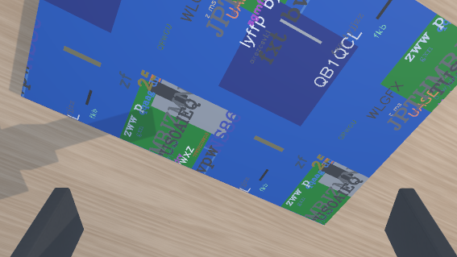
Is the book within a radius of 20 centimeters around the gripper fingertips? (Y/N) Y
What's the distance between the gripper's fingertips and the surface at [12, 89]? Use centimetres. The surface at [12, 89] is located 20.3 centimeters from the end effector's fingertips.
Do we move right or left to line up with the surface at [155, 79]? Aligning the TCP with the surface at [155, 79] requires a shift to the left.
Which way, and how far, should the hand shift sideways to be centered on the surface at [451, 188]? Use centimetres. The off-center distance of the surface at [451, 188] from the gripper centerline is 16.5 centimeters to the right.
